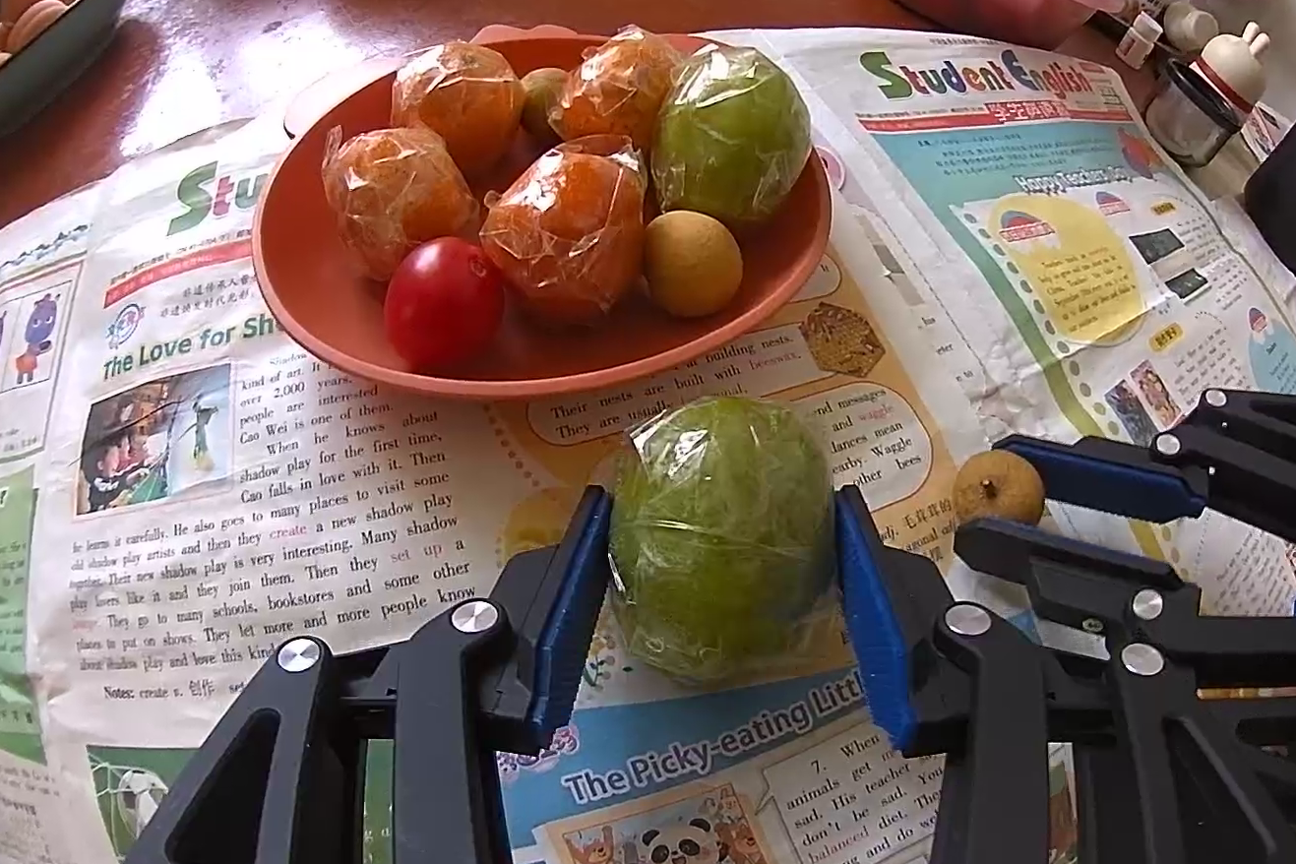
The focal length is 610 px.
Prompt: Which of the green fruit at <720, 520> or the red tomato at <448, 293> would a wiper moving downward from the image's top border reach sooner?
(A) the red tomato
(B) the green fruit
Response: (A)

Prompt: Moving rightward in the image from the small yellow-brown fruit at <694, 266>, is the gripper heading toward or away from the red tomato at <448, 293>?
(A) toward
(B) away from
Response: (B)

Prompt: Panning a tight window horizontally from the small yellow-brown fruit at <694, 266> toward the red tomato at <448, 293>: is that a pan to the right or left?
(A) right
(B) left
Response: (B)

